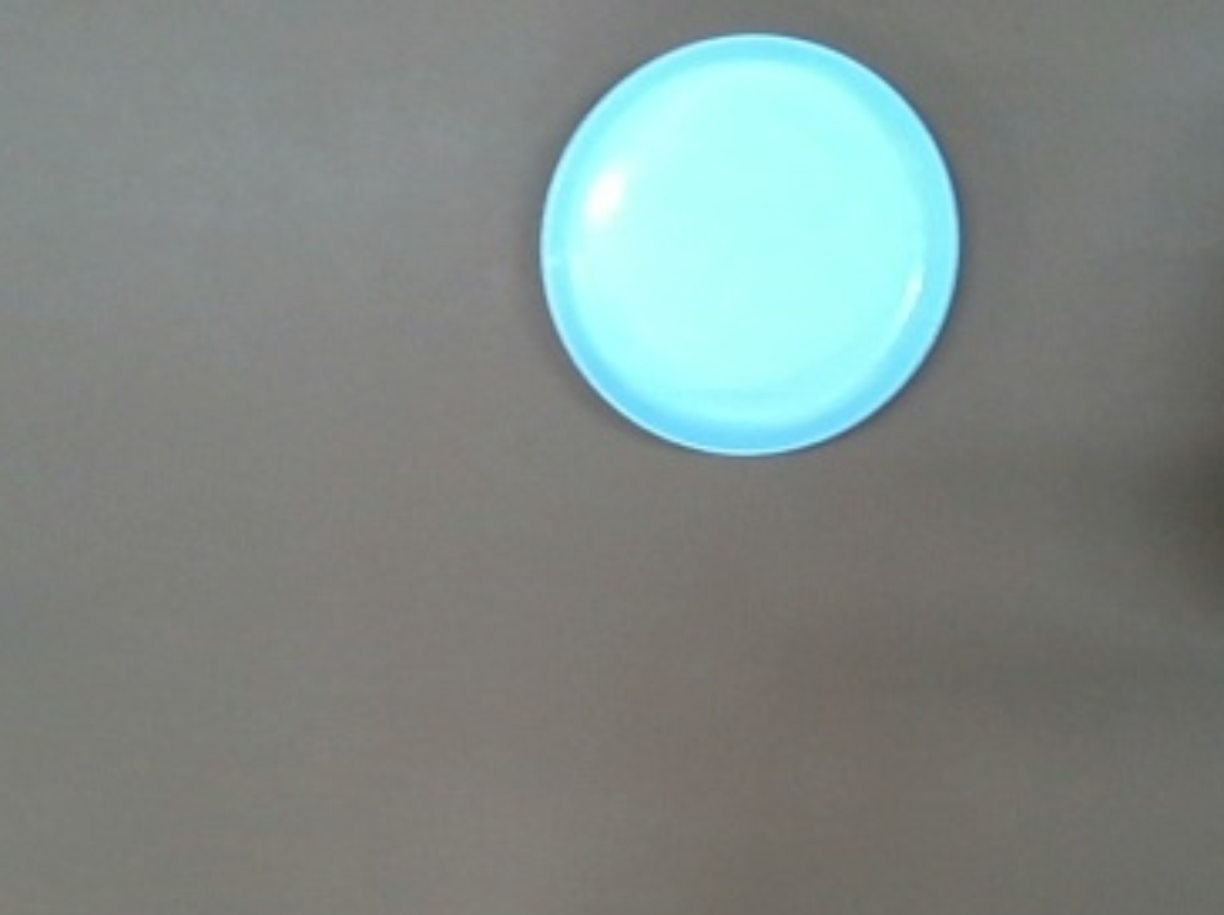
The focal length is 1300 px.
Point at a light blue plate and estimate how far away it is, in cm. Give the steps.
Pixel: (752, 202)
Opposite edges: (601, 393), (898, 97)
Size in pixels = √((898 − 601)² + (393 − 97)²) = 419 px
Real size ≈ 18.5 cm
Depth = focal length × real size / size in pixels = 1300 × 18.5 / 419 = 57.4 cm
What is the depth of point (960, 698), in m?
0.64
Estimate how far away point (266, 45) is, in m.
0.60
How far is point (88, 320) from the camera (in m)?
0.64
